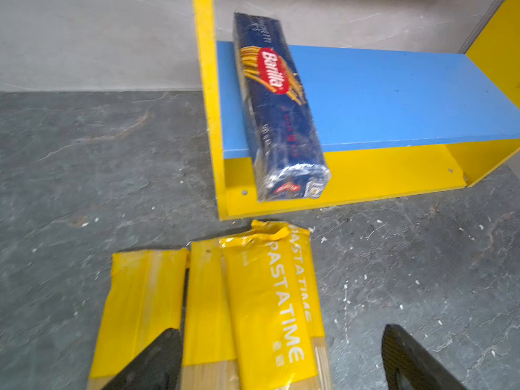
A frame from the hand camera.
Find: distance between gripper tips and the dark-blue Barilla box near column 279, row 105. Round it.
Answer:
The dark-blue Barilla box near column 279, row 105 sits 20 cm from the gripper's fingertips.
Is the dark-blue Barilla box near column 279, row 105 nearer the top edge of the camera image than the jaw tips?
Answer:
Yes.
